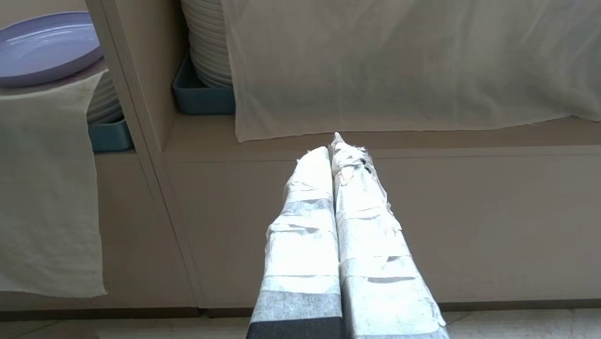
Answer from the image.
**Question:** Work out how far pixel column 41, row 130 is from the camera's viewpoint. I need it in mm.
**Answer:** 481 millimeters.

**Question:** What's the depth to pixel column 500, row 301, in mm?
**Answer:** 710 millimeters.

**Question:** the depth at pixel column 194, row 95, in mm?
**Answer:** 546 millimeters.

**Question:** Judging from the image, how far is pixel column 458, row 209 from pixel column 359, row 65, in mm?
**Answer:** 242 millimeters.

**Question:** Find the distance between pixel column 60, row 202 and the camera. I need it in mm.
**Answer:** 524 millimeters.

**Question:** what is distance between pixel column 194, row 95 and pixel column 60, row 202
I need it in mm.
**Answer:** 223 millimeters.

**Question:** Can you measure pixel column 119, row 194 to pixel column 41, row 130, in mm?
**Answer:** 122 millimeters.

**Question:** depth from camera for pixel column 458, row 209
I need it in mm.
**Answer:** 568 millimeters.

